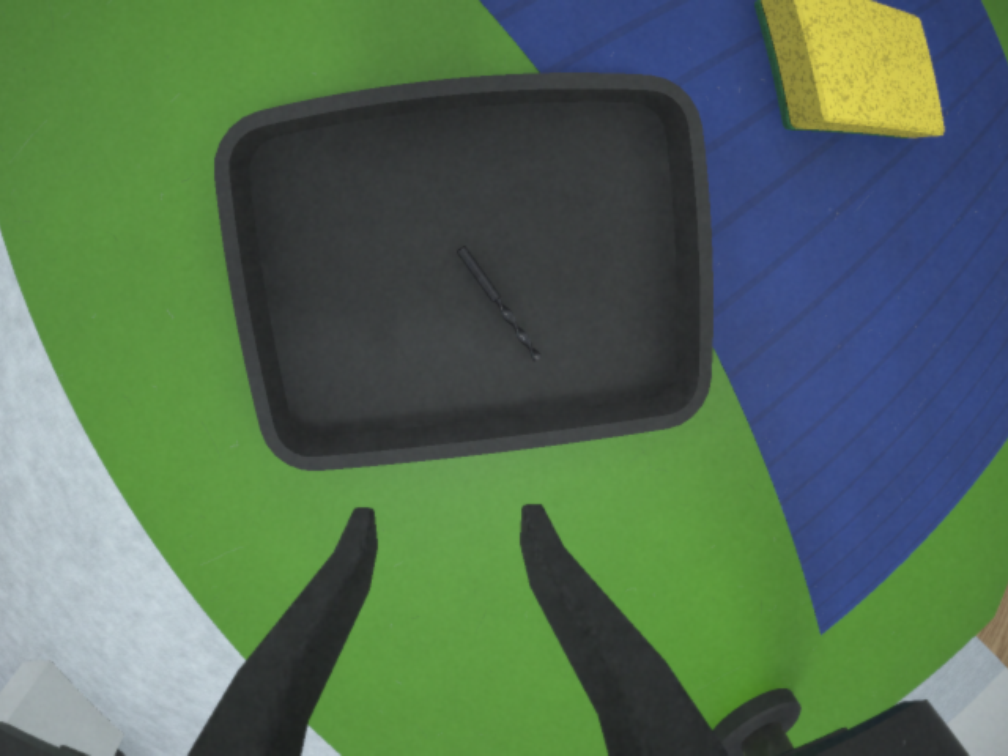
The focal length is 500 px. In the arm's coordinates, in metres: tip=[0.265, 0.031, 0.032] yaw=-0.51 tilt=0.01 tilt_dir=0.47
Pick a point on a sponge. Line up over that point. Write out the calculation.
Sponge: at (851, 68)
Going straight down, the gripper lands at: (444, 403)
Gap right in the picture: about 0.190 m
Gap up in the picture: about 0.166 m
Picture right, in the arm's axes = (cos(yaw), sin(yaw)) = (cos(-0.51), sin(-0.51)) = (0.873, -0.488)
Picture up, in the arm's axes = (-sin(yaw), cos(yaw)) = (0.488, 0.873)
Move = gap right * picture right + gap up * picture up = 0.190 * (0.873, -0.488) + 0.166 * (0.488, 0.873) = (0.247, 0.052) m
Target = tip + move = (0.265, 0.031) + (0.247, 0.052) = (0.512, 0.083) m
Distance to move = sqrt(0.247^2 + 0.052^2) = 0.252 m
Lined up before the move (within 0.02 m)? 0.252 >= 0.02, so no
